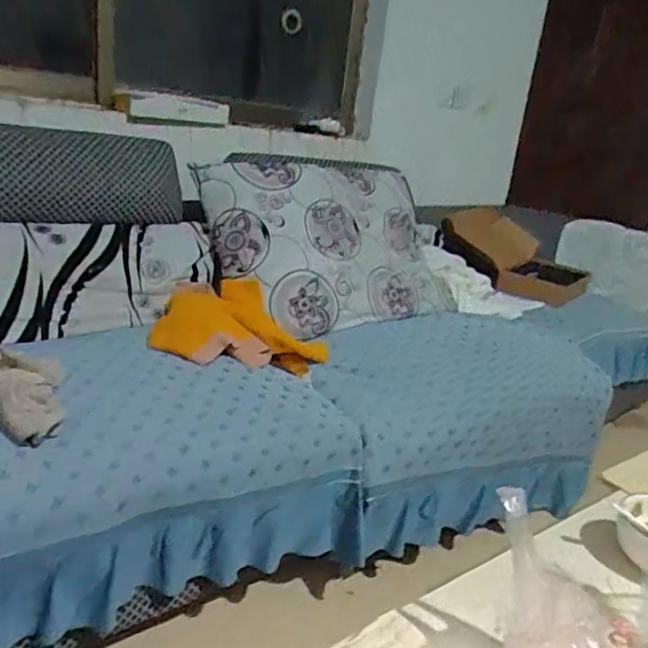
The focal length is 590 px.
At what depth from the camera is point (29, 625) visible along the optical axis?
951 mm

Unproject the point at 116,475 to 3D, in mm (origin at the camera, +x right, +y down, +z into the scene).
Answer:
(-341, 249, 970)

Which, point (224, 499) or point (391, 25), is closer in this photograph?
point (224, 499)

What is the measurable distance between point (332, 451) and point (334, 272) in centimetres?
57.3

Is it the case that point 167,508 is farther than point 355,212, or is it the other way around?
point 355,212

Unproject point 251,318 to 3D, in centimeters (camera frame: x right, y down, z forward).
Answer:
(-18.1, -1.3, 147.7)

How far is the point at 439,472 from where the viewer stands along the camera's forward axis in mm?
1344

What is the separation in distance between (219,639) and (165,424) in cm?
51.5

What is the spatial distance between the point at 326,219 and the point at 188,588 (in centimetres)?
98.1

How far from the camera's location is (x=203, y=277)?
1565 mm

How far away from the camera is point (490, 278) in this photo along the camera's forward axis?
83.42 inches

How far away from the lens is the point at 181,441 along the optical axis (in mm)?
1072

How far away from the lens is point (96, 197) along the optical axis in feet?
4.803

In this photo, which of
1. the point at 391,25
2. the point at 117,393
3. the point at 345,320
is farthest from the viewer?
the point at 391,25

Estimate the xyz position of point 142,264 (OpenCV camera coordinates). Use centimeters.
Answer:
(-45.9, -15.1, 148.9)

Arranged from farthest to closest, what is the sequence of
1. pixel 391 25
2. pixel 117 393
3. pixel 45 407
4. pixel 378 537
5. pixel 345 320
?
pixel 391 25 → pixel 345 320 → pixel 378 537 → pixel 117 393 → pixel 45 407

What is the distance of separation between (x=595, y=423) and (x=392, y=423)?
70.0 cm

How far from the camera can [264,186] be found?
62.81 inches

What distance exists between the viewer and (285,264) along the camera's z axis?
1540 mm

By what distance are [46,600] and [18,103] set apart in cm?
122.6

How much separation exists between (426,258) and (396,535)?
984 mm

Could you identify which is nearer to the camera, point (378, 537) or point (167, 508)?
point (167, 508)

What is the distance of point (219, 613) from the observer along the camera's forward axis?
50.69 inches
